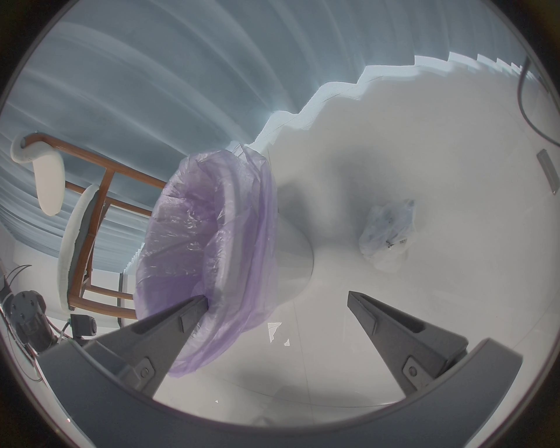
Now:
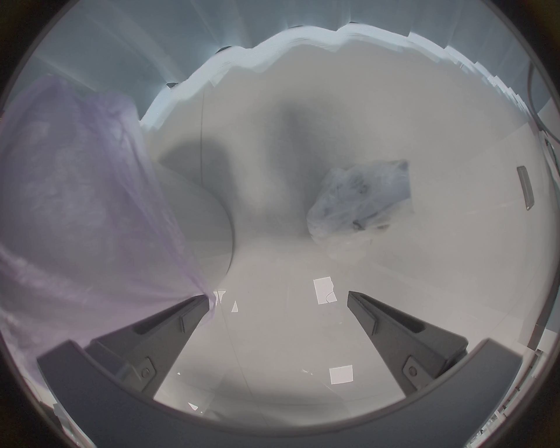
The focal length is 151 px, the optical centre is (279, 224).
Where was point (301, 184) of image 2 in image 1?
[353, 219]
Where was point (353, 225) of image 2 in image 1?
[386, 243]
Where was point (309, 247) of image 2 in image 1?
[361, 263]
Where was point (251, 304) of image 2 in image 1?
[319, 308]
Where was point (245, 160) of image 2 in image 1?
[311, 205]
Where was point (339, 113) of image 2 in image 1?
[373, 162]
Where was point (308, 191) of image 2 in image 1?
[358, 224]
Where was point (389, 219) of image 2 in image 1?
[404, 236]
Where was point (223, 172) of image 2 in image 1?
[296, 215]
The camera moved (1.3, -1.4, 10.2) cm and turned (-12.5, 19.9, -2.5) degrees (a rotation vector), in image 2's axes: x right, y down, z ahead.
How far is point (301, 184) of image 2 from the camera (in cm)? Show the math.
Match in image 1: (353, 219)
Lens distortion: small
With the camera's turn undone = (353, 219) rotated by (12.5, -19.9, 2.5) degrees = (297, 189)
Disparity in y = 189 - 184 = 5 px, too small to triangulate
Depth by eye ≈ 20.2 cm
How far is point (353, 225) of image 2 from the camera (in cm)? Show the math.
Match in image 1: (386, 243)
Lens distortion: too large to triangulate
Depth by eye ≈ 12.0 cm
